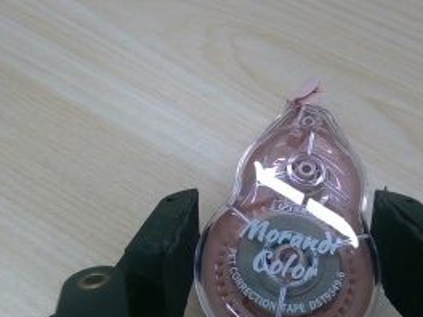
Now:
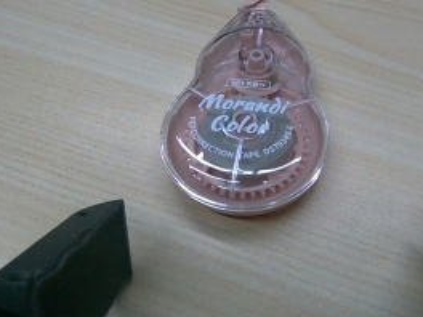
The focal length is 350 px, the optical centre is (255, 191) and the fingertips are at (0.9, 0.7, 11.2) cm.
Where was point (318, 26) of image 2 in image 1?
[410, 145]
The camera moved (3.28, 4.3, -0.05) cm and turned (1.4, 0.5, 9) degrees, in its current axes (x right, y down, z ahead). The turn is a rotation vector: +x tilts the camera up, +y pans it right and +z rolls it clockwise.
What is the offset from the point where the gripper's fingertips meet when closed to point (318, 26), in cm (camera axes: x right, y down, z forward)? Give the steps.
Match in image 1: (410, 145)
Lens distortion: small
With the camera's turn undone = (410, 145) rotated by (-1.4, -0.5, -9) degrees = (397, 131)
Disparity in y = 131 - 26 = 105 px
Pixels from centre = 131 - 191 = -60 px
Depth = (focal length * move down - pixels from centre * move ahead) / disparity = (350 * 4.3 - (-60) * (-0.05)) / 105 = (1505 - 3) / 105 = 1502 / 105 = 14.3 cm
Right of the camera = (x - centre x) * depth / focal length = (318 - 255) * 14.3 / 350 = 2.6 cm
Down from the camera = (y - centre y) * depth / focal length = (26 - 191) * 14.3 / 350 = -6.7 cm
From the fingertips = (right, down, depth) - fingertips = (2.6, -6.7, 14.3) - (0.9, 0.7, 11.2) = (1.7, -7.4, 3.1) cm
Is that point where the fingertips would close? no
